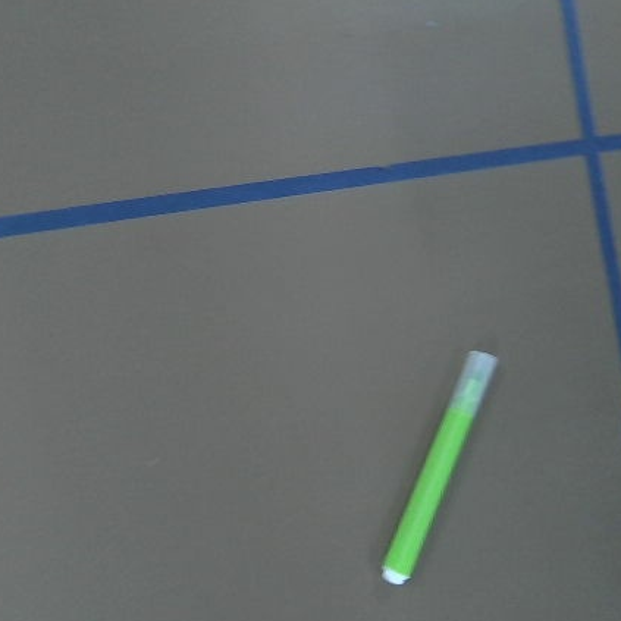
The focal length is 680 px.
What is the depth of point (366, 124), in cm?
39.2
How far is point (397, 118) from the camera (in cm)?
39.6
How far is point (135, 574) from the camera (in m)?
0.356
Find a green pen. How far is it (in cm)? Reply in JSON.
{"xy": [414, 524], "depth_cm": 38.4}
